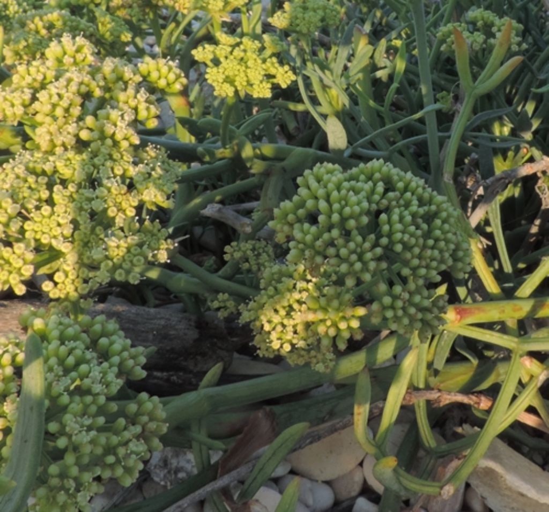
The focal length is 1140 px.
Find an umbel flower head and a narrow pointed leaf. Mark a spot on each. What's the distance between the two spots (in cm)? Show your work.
Umbel flower head: at (354, 262), depth ≈ 31.7 cm
Narrow pointed leaf: at (396, 396), depth ≈ 33.4 cm
Difference in the image plane ≈ 4.2 cm
Depth difference = 33.4 - 31.7 = 1.7 cm
Distance = sqrt(difference in the image plane^2 + depth difference^2) = sqrt(4.2^2 + 1.7^2) = 4.5 cm
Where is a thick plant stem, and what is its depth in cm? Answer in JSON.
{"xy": [278, 385], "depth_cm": 35.0}
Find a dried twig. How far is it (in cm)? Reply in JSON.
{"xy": [234, 219], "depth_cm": 38.0}
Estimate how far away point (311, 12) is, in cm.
38.3
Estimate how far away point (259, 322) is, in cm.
33.6
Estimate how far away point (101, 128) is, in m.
0.328
